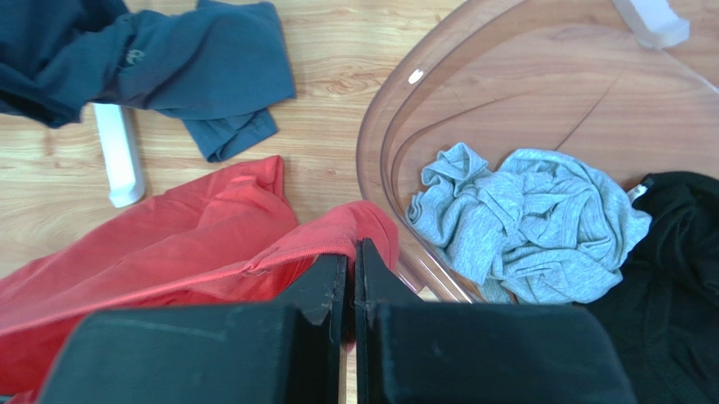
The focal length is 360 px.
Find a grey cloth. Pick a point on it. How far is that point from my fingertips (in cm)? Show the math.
Where the fingertips would meet: at (353, 242), depth ≈ 14.9 cm
Grey cloth: at (523, 219), depth ≈ 32.9 cm
Forward = object depth - fingertip depth = 32.9 - 14.9 = 18.0 cm
Right of the fingertips ≈ 15.4 cm
Down from the fingertips ≈ -0.1 cm
Total distance = sqrt(forward^2 + right^2 + down^2) = sqrt(18.0^2 + 15.4^2 + (-0.1)^2) = 23.7 cm
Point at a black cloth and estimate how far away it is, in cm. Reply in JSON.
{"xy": [666, 252], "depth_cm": 29.4}
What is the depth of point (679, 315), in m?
0.28
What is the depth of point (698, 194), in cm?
31.4
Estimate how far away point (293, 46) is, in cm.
42.4
